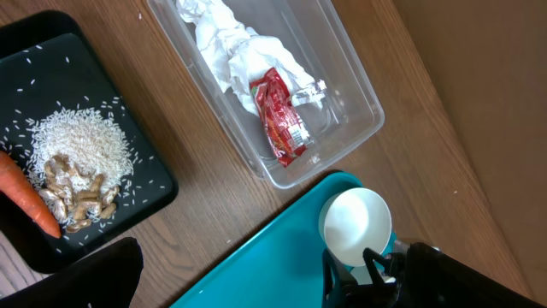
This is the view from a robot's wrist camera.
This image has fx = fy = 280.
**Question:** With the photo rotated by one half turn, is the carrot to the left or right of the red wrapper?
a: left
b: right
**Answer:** b

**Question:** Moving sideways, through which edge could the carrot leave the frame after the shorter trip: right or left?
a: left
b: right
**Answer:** a

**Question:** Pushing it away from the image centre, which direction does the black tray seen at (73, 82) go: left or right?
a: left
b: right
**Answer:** a

